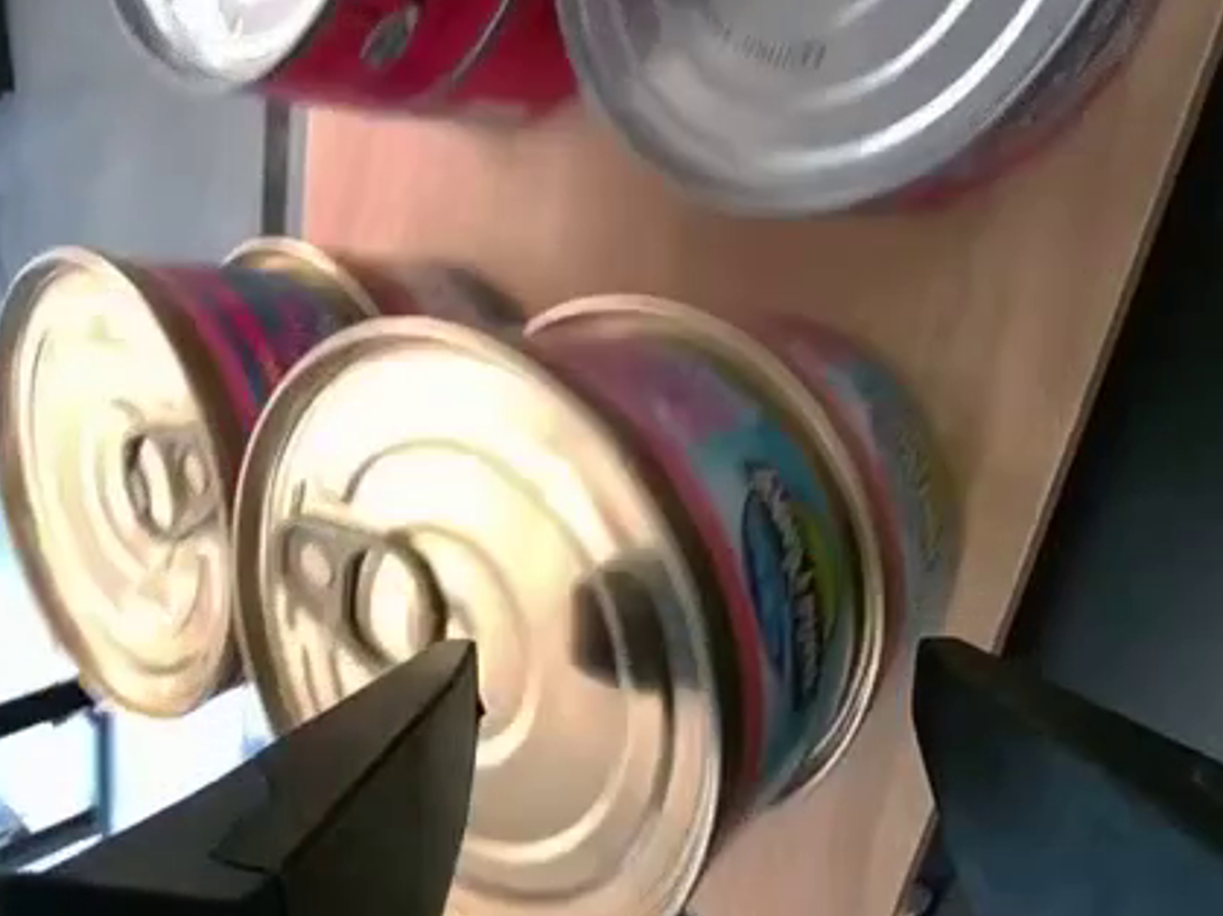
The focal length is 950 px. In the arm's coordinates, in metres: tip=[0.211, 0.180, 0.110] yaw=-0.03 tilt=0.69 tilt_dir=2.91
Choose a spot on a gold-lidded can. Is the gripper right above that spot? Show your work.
Gold-lidded can: at (556, 646)
Spot straight below the gripper: (722, 680)
Gap right in the picture ≈ -0.020 m
Gap up in the picture ≈ 0.001 m
Picture right, in the arm's axes = (cos(yaw), sin(yaw)) = (cos(-0.03), sin(-0.03)) = (1.000, -0.030)
Picture up, in the arm's axes = (-sin(yaw), cos(yaw)) = (0.030, 1.000)
Move = gap right × picture right + gap up × picture up = -0.020 × (1.000, -0.030) + 0.001 × (0.030, 1.000) = (-0.020, 0.002) m
Goal = tip + move = (0.211, 0.180) + (-0.020, 0.002) = (0.191, 0.182) m
Length of the move = √((-0.020)² + 0.002²) = 0.02010 m
Lined up (within 0.02 m)? 0.02010 ≥ 0.02, so no
